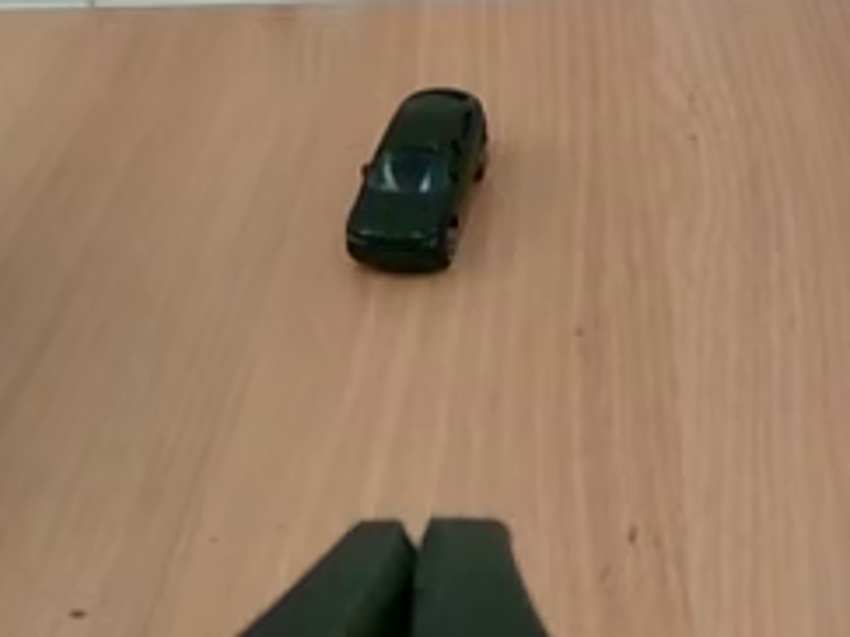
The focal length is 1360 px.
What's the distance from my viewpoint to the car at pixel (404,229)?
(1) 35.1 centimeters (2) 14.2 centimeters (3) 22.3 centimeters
(1) 35.1 centimeters
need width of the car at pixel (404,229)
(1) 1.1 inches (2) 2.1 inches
(1) 1.1 inches
